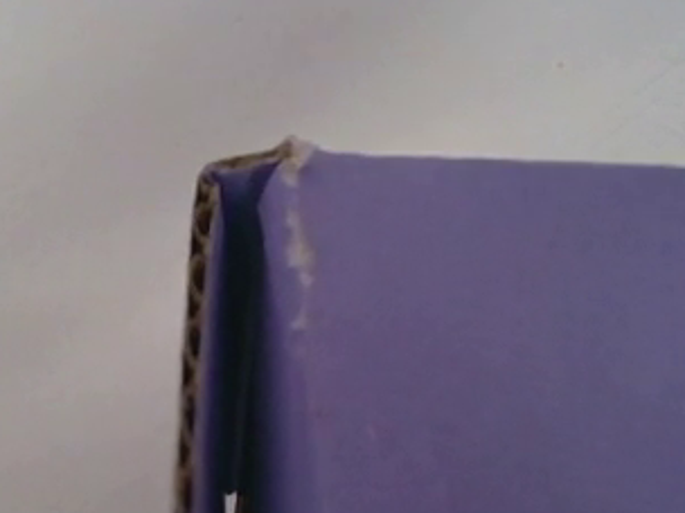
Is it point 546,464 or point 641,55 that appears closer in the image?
point 546,464

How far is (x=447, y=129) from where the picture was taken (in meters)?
0.212

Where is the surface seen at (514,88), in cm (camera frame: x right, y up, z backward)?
(4.1, 3.9, -22.6)

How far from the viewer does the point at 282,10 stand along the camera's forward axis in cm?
23.2

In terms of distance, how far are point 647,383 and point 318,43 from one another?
166 millimetres

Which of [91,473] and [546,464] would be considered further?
[91,473]

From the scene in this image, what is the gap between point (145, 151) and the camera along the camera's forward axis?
0.191 metres

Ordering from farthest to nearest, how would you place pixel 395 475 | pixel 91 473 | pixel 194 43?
pixel 194 43 → pixel 91 473 → pixel 395 475

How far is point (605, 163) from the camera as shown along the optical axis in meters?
0.214

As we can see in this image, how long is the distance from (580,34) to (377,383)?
0.196 meters

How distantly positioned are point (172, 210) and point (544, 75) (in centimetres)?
10.3

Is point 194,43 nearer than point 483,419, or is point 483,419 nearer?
point 483,419

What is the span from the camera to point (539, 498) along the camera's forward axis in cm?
6.5

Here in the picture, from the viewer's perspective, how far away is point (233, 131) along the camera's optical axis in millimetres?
200

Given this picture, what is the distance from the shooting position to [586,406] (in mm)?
72

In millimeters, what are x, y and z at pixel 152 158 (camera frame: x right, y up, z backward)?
(-41, 21, -190)

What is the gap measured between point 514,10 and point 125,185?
120 mm

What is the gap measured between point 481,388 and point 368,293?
0.012 meters

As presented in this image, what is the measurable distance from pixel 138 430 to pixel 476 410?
91 millimetres

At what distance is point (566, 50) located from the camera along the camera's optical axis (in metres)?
0.240

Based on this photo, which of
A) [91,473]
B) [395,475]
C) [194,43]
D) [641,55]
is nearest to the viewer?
[395,475]

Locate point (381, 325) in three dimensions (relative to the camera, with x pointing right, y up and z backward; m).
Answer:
(0.003, -0.006, -0.074)

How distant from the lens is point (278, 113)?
0.206 meters
